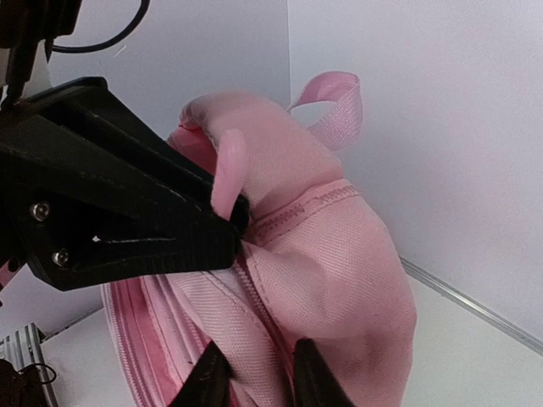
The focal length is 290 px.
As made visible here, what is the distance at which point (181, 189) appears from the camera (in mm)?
92

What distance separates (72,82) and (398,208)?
603 millimetres

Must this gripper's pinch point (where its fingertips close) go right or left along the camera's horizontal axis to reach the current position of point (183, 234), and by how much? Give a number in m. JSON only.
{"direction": "left", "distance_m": 0.026}

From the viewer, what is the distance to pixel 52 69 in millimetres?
328

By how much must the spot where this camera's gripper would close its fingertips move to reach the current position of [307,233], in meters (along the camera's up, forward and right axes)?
(0.041, 0.006, 0.012)

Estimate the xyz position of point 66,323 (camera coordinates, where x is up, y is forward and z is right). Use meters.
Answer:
(-0.263, 0.505, -0.438)

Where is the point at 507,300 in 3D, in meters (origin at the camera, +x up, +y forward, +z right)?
(-0.195, 0.428, 0.490)

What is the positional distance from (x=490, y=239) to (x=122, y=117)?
1.914ft

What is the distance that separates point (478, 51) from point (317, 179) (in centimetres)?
44.4

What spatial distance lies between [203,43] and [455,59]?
444mm

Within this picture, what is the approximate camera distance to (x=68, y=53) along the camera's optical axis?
33.4 centimetres

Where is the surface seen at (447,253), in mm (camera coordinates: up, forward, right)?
(-101, 516, 374)

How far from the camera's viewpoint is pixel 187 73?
492mm

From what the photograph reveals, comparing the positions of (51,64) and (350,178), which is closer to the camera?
(51,64)

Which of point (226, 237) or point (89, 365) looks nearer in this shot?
point (226, 237)

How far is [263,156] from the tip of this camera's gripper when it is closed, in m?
0.069

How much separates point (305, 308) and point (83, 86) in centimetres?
11.8

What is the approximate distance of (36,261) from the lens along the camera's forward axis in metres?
0.083

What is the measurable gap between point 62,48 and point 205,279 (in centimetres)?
45.0

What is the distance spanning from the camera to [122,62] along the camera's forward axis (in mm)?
402

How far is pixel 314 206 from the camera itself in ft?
0.335

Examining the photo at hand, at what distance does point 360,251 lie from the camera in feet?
0.311

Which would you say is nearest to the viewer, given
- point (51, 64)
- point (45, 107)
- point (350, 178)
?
point (45, 107)

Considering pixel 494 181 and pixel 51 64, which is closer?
pixel 51 64

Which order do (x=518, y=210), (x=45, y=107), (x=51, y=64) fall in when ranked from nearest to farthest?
(x=45, y=107)
(x=51, y=64)
(x=518, y=210)

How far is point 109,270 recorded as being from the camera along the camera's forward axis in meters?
0.090

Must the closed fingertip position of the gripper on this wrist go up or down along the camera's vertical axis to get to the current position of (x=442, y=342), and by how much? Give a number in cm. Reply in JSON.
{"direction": "down", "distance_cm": 20.1}
